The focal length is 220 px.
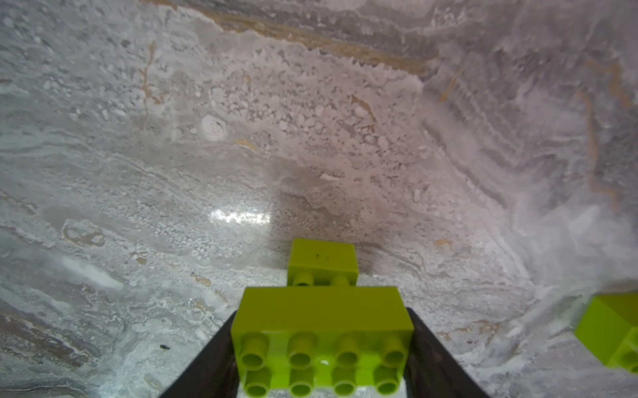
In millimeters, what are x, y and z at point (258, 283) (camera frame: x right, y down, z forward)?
(-35, 48, 129)

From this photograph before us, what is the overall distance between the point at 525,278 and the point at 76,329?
0.279 metres

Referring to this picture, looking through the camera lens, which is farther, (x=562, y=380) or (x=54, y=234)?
(x=562, y=380)

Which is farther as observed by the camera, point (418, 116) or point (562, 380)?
point (562, 380)

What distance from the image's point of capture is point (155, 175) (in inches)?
4.09

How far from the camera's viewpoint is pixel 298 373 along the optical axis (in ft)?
0.262

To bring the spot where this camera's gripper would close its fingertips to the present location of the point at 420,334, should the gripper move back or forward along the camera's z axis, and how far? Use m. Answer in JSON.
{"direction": "back", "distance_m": 0.023}

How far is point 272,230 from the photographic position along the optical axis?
0.376 ft

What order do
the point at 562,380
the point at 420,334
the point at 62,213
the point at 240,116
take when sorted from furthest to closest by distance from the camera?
the point at 562,380 > the point at 62,213 > the point at 240,116 > the point at 420,334

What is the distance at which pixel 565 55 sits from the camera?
0.269 ft

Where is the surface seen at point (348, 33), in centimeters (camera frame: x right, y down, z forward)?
(1.0, -5.4, 8.1)

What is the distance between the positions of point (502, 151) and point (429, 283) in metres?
0.073

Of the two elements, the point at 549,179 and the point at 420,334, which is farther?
the point at 549,179

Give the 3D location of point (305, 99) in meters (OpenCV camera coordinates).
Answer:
(-0.006, -0.035, 0.090)

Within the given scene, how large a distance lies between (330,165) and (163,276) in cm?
11.4

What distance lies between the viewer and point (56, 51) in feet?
0.278

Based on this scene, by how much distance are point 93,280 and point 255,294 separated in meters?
0.118

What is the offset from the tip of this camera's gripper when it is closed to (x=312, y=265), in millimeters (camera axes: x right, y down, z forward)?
(-4, -22, 3)

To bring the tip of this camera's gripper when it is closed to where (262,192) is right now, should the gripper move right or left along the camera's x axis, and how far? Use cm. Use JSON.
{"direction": "left", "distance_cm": 2.8}

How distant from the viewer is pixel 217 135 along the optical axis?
9.6 centimetres

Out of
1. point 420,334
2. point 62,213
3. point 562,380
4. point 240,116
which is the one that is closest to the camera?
point 420,334

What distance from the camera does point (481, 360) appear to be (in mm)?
153

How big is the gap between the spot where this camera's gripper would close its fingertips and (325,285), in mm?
14

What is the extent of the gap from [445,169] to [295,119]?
69 millimetres

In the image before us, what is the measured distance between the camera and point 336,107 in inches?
3.57

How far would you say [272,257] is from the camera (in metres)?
0.121

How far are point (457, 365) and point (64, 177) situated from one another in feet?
0.562
